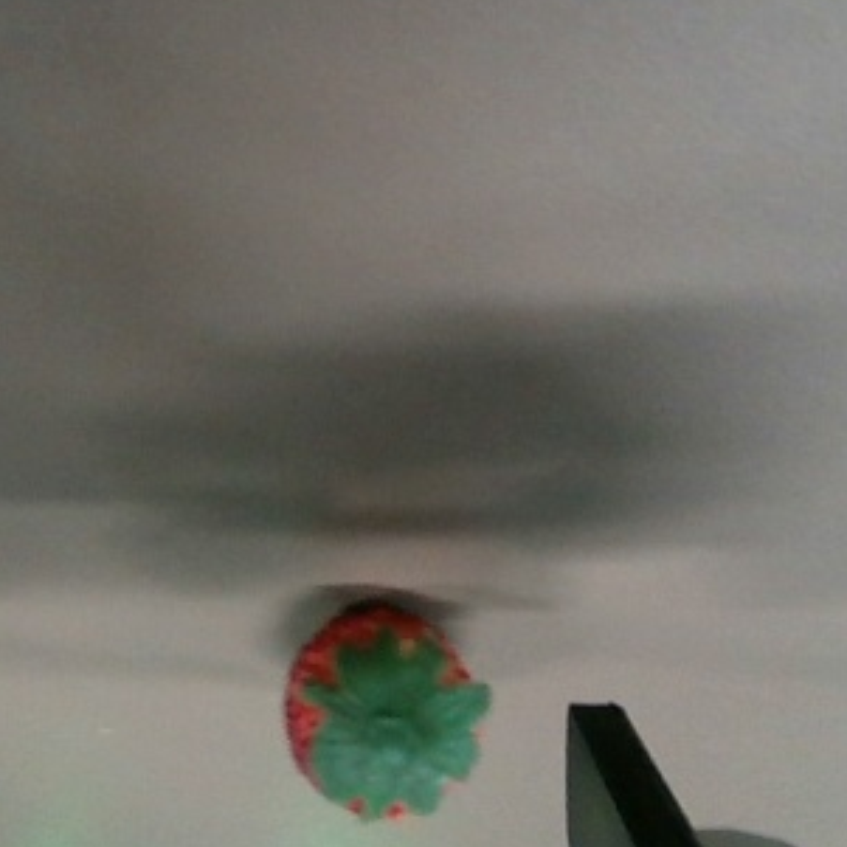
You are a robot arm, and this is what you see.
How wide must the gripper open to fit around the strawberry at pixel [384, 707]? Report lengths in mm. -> 30 mm
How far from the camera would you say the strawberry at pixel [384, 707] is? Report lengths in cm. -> 16.2 cm
